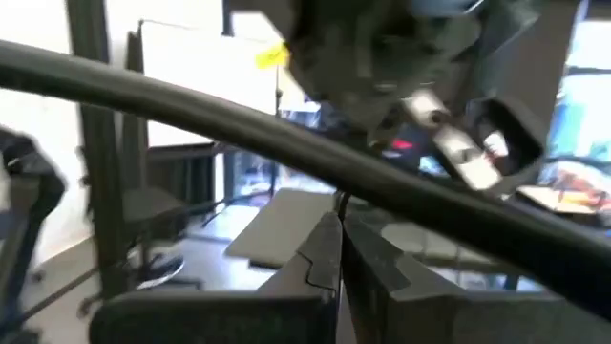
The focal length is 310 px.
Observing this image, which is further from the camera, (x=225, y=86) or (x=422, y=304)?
(x=225, y=86)

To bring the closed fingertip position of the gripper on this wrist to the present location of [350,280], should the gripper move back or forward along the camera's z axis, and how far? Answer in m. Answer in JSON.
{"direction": "back", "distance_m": 0.025}

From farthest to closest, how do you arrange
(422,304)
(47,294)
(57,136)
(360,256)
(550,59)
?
(550,59), (57,136), (47,294), (360,256), (422,304)

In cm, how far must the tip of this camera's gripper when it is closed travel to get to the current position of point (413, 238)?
73.0

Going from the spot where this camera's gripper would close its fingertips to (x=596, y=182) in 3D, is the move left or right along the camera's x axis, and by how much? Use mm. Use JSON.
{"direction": "right", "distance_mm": 1669}

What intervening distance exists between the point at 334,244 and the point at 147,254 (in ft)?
7.540

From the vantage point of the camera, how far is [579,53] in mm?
2761

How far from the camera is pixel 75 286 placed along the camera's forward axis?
6.711ft

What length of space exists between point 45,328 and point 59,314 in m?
0.103

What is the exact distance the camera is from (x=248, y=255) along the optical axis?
2.633 ft

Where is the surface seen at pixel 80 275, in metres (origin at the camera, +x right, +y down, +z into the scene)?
(-1.633, 0.728, 2.152)

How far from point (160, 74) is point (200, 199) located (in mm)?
1154

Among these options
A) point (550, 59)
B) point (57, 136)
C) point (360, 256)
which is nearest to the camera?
point (360, 256)

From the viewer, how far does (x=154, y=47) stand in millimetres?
2182

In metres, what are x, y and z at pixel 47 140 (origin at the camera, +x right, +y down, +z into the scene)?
(-1.912, -0.230, 2.200)

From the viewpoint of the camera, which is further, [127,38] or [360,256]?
[127,38]

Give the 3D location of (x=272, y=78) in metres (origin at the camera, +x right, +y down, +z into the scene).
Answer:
(-0.374, -0.903, 2.961)

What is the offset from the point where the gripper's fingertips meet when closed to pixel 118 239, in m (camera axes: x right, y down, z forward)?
(-0.291, 0.079, 0.336)

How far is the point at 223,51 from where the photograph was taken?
2546 millimetres

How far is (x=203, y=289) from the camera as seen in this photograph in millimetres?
2089

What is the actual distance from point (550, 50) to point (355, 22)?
11.591 feet

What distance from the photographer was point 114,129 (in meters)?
0.412

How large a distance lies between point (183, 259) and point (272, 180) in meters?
1.254

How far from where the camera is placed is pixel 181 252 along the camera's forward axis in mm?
2534

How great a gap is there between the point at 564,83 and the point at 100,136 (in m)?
3.654

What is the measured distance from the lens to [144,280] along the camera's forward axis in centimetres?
195.0

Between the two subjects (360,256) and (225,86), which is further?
(225,86)
